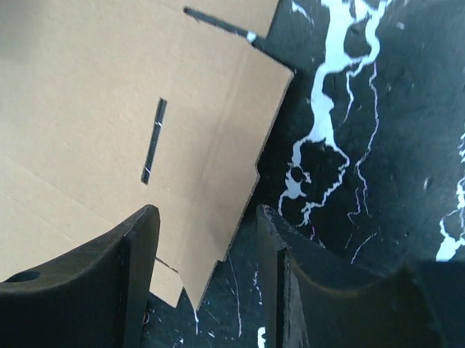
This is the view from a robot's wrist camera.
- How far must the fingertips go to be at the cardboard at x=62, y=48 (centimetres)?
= 12.3
